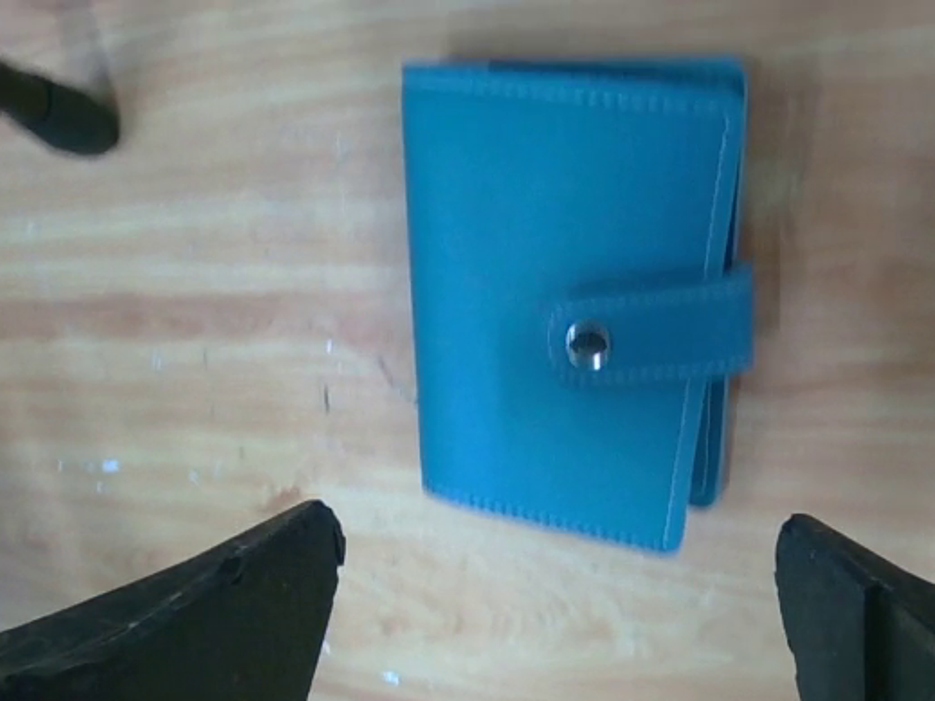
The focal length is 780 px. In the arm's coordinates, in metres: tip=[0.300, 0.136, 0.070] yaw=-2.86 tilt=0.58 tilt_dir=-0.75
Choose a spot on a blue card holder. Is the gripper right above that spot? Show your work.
Blue card holder: pixel (573, 157)
Going straight down, the gripper lands at: (612, 448)
Error right in the picture ≈ -0.008 m
Error up in the picture ≈ 0.065 m
Picture right, in the arm's axes = (cos(yaw), sin(yaw)) = (cos(-2.86), sin(-2.86)) = (-0.961, -0.278)
Picture up, in the arm's axes = (-sin(yaw), cos(yaw)) = (0.278, -0.961)
Move = error right × picture right + error up × picture up = -0.008 × (-0.961, -0.278) + 0.065 × (0.278, -0.961) = (0.026, -0.060) m
New position = tip + move = (0.300, 0.136) + (0.026, -0.060) = (0.326, 0.076) m
Length of the move = √(0.026² + (-0.060)²) = 0.065 m
Lined up (within 0.02 m)? 0.065 ≥ 0.02, so no
